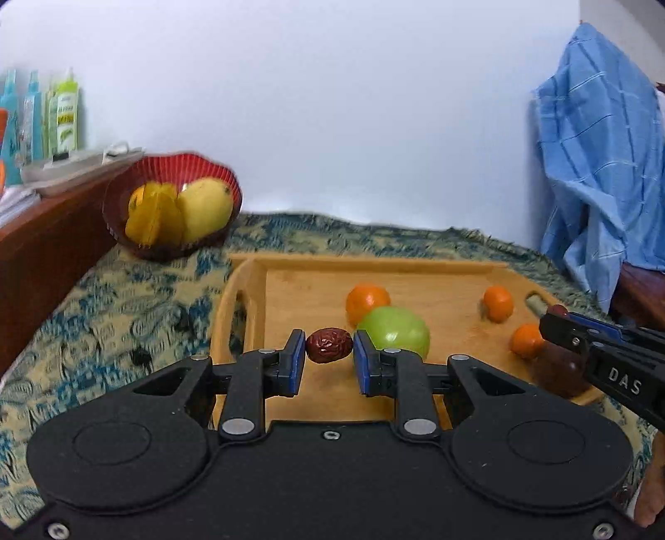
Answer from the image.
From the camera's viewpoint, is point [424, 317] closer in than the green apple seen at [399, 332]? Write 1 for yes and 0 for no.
0
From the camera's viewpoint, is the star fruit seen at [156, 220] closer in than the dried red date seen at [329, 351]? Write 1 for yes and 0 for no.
0
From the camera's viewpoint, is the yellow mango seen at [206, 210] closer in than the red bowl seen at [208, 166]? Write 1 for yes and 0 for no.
1
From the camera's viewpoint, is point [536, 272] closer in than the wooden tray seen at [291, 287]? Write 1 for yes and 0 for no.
0
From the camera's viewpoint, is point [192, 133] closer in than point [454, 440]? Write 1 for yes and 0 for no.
0
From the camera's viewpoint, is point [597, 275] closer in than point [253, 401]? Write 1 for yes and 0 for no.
0
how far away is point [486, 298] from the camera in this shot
0.310 m
